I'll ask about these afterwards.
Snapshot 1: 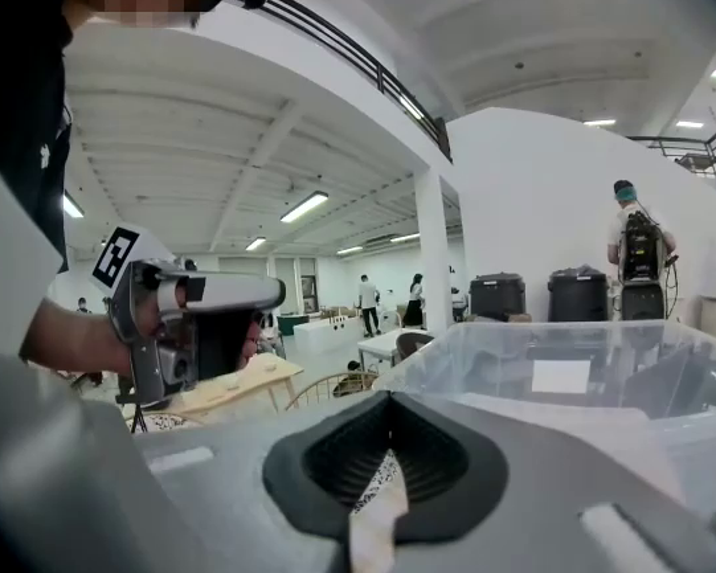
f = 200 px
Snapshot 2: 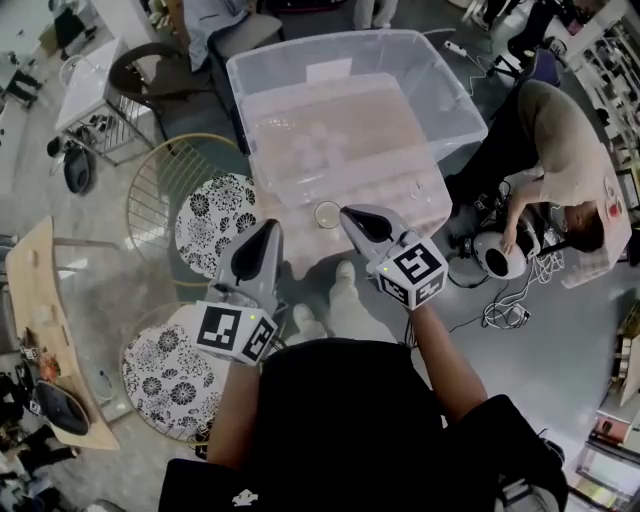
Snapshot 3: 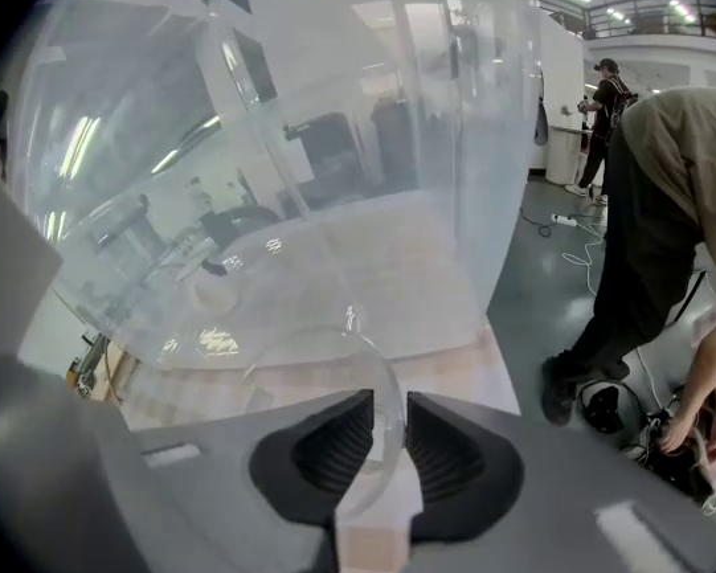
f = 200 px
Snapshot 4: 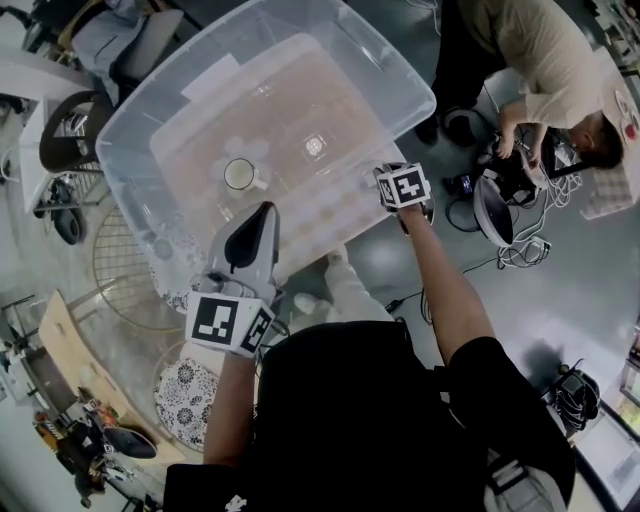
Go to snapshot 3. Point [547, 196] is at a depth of 1.52 meters.
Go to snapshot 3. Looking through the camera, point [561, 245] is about 1.04 meters away.
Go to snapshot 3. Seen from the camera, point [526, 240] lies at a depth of 1.19 meters.
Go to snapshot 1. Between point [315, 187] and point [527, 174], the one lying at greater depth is point [315, 187].
